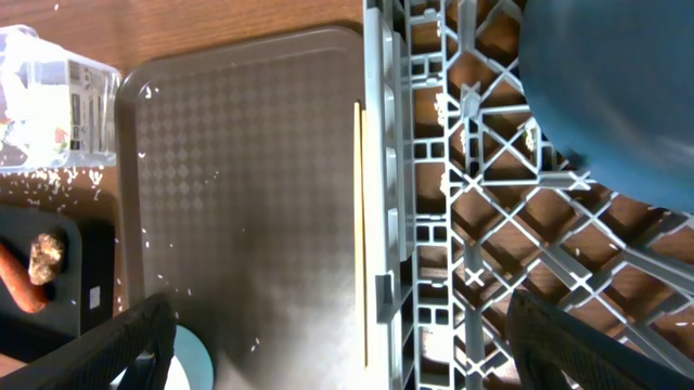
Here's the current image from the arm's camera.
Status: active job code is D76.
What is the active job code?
The active job code is D76.
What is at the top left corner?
It is a clear plastic container with a label.
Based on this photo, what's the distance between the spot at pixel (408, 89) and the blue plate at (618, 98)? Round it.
14 cm
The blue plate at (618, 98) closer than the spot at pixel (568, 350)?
No
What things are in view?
A dark tray, a grey lattice rack, a dark blue round dish, thin wooden sticks, a clear plastic container, a black tray with an orange item and a brown item, and a teal and white round object are in view.
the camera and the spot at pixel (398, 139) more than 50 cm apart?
No
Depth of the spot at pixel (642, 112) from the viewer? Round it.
16 cm
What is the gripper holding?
Nothing
